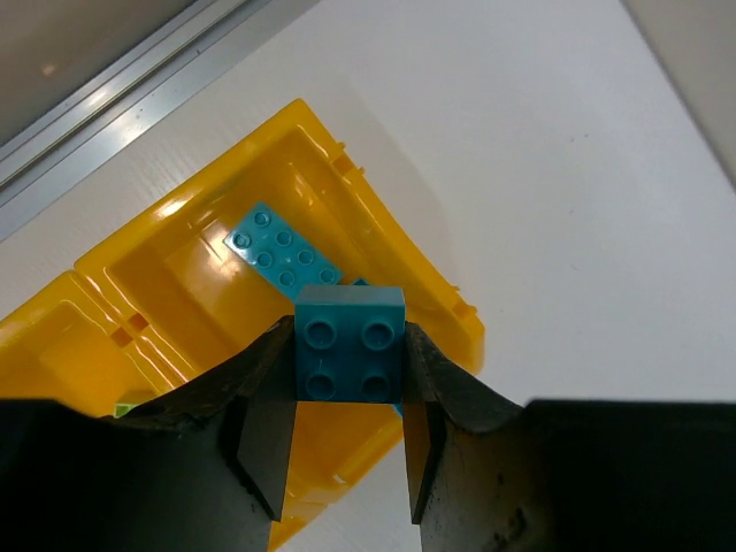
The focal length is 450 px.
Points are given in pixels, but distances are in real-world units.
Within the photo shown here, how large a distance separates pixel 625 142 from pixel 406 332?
277 mm

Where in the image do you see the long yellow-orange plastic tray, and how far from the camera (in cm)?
(385, 254), 22.4 cm

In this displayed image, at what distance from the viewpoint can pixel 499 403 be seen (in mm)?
81

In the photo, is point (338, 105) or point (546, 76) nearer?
point (338, 105)

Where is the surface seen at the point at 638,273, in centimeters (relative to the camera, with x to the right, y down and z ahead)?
(19.7, -0.5, 32.6)

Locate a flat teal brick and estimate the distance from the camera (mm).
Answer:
(282,246), 254 mm

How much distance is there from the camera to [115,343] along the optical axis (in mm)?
188

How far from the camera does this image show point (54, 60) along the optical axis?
0.242 metres

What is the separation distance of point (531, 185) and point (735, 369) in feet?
0.739

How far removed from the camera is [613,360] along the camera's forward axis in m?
0.326

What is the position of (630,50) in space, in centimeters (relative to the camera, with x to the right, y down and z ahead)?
(18.4, -16.2, 31.3)

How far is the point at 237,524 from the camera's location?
78 millimetres

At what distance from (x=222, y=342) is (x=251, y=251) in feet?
0.189

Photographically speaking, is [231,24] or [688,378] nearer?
[231,24]

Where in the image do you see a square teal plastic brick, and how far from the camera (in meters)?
(351, 338), 0.131 meters

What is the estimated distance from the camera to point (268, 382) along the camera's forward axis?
98 mm

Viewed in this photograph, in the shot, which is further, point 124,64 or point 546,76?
point 546,76

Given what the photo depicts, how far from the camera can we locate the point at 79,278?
0.184 metres

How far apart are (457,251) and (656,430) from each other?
0.885ft

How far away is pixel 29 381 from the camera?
0.779 feet
